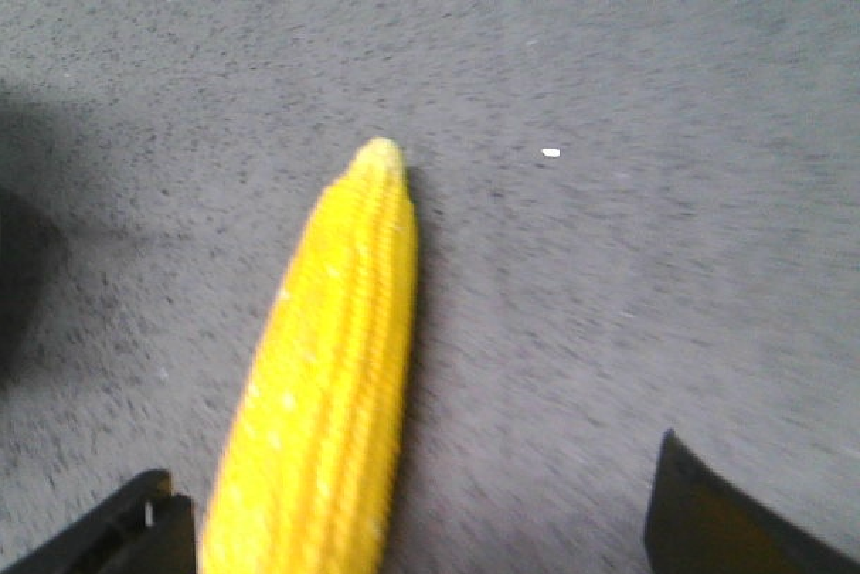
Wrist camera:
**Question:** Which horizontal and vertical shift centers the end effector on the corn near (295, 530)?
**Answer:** Left 3.2 centimetres, down 4.8 centimetres.

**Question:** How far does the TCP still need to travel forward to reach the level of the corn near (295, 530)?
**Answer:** 6.0 centimetres.

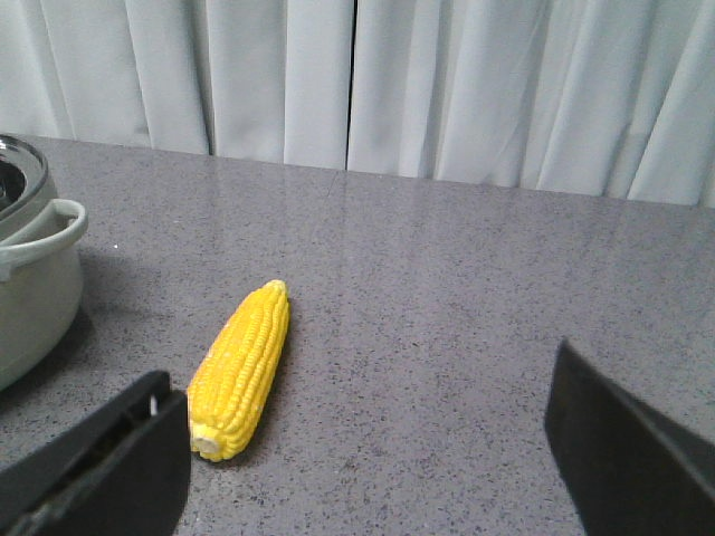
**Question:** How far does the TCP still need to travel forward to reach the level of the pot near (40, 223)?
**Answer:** 25.4 centimetres.

